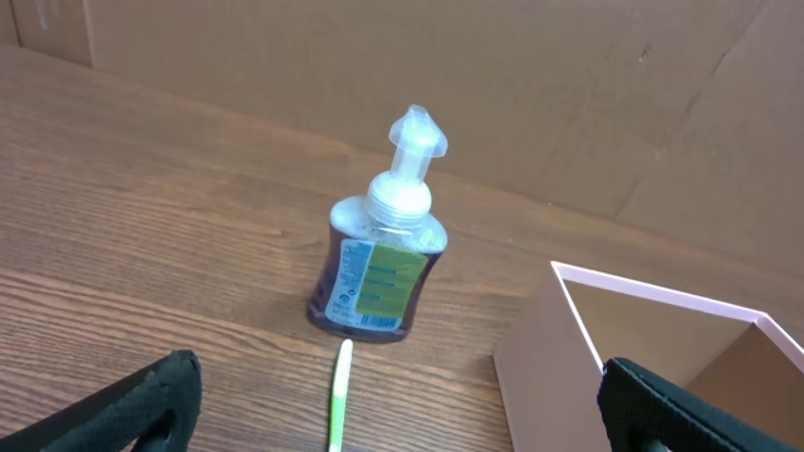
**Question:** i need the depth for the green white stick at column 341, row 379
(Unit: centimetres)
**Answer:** 27.0

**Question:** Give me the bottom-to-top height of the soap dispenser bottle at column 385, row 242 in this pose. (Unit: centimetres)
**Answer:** 16.5

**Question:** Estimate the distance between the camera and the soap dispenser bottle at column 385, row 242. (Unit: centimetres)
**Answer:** 25.7

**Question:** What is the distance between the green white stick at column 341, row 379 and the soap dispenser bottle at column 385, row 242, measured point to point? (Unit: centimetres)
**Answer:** 9.7

